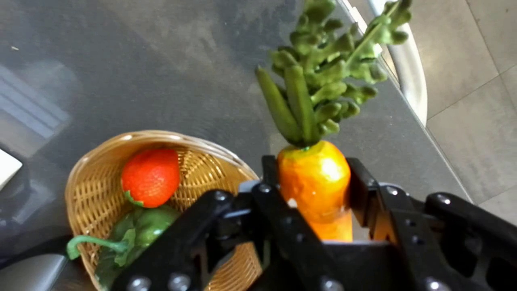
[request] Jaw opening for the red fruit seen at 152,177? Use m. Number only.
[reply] 0.042
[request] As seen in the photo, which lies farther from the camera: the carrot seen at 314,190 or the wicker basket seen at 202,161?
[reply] wicker basket
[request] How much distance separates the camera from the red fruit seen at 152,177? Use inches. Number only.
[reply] 8.5
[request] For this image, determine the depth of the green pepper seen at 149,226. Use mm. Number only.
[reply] 223
